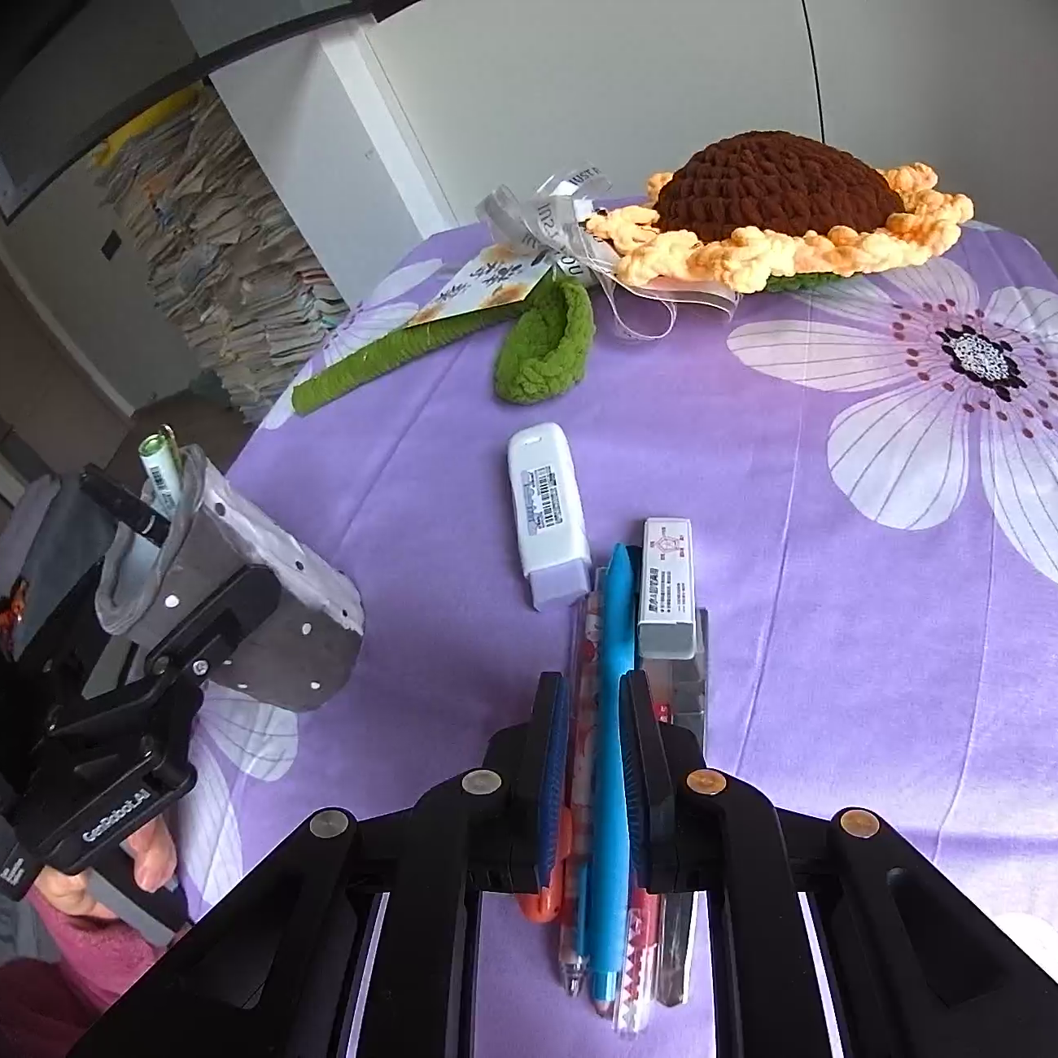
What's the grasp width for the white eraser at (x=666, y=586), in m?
0.016 metres

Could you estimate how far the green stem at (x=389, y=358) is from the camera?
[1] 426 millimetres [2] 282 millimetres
[2] 282 millimetres

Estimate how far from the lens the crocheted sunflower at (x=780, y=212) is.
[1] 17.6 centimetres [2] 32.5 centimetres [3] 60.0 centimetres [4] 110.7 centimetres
[1] 17.6 centimetres

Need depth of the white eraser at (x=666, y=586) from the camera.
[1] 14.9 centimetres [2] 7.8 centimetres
[1] 14.9 centimetres

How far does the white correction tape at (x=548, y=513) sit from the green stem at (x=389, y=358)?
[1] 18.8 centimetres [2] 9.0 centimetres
[1] 18.8 centimetres

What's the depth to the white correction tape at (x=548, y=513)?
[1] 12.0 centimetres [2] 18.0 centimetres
[2] 18.0 centimetres

